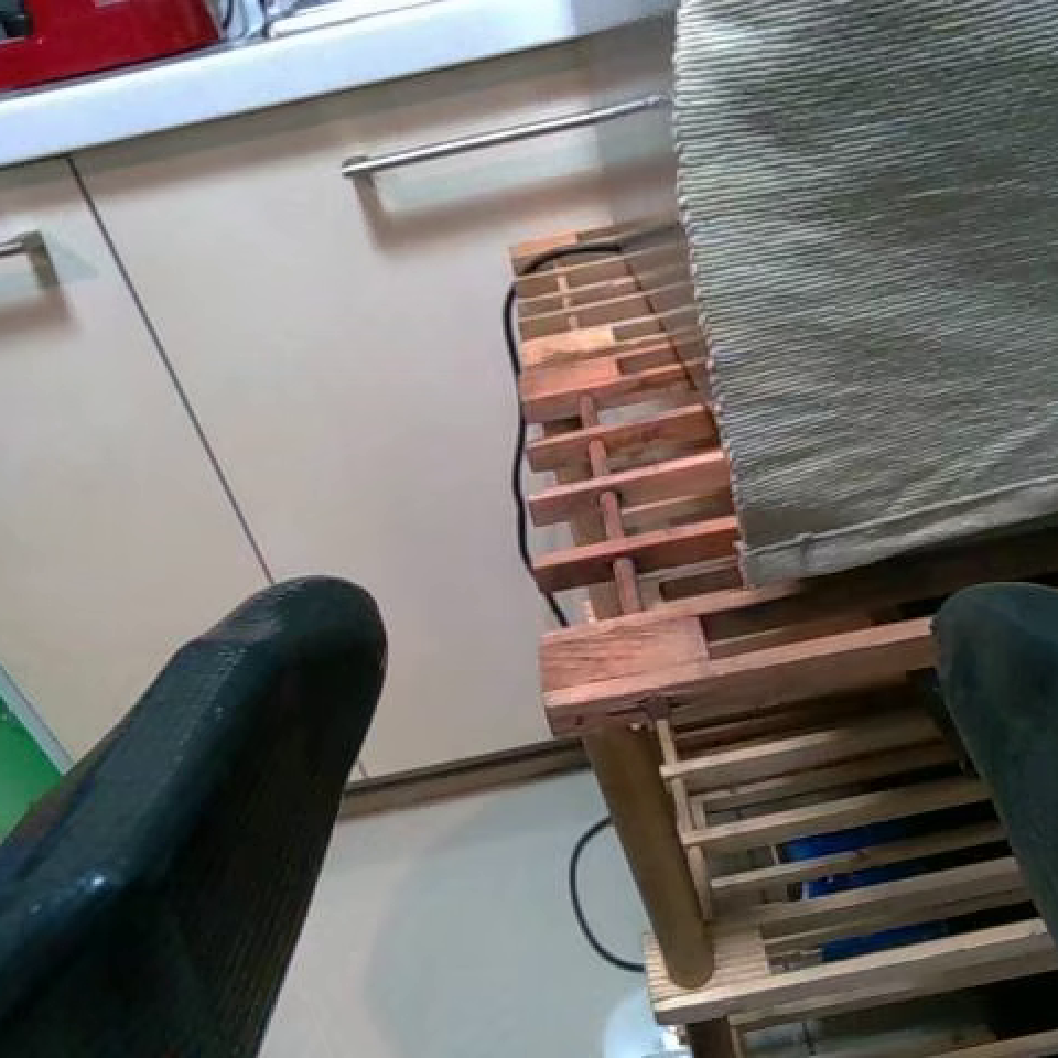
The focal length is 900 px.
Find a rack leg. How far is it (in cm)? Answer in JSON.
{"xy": [624, 761], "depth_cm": 30.6}
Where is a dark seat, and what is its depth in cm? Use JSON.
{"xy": [155, 893], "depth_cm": 5.7}
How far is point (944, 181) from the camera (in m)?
0.20
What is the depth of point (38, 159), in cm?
64.7
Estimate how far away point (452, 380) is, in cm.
73.9
